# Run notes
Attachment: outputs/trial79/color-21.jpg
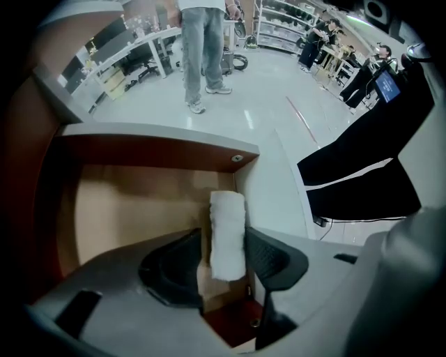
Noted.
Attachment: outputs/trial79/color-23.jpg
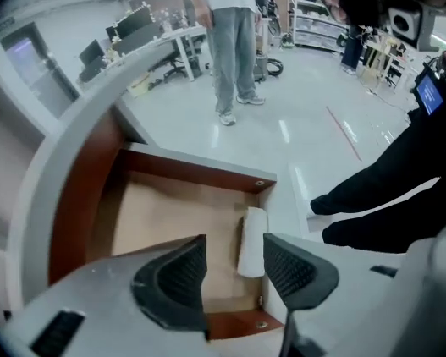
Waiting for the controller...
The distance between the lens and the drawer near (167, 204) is 171 mm.
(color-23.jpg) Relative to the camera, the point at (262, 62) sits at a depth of 1104 mm.
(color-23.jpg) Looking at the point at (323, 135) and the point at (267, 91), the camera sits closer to the point at (323, 135).
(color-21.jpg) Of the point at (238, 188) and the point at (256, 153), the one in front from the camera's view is the point at (256, 153).
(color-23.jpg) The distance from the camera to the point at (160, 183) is 178 mm.
